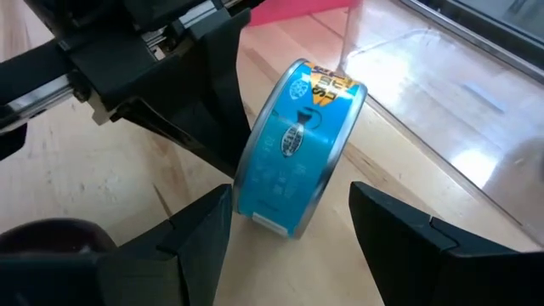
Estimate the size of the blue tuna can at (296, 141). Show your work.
Real size ≈ 7.2 cm
Endpoints: (258, 223), (330, 71)
Size in the image = √((330 - 258)² + (223 - 71)²) = 168 px
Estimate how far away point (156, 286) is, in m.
0.050
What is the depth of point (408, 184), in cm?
18.5
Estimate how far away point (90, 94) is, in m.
0.099
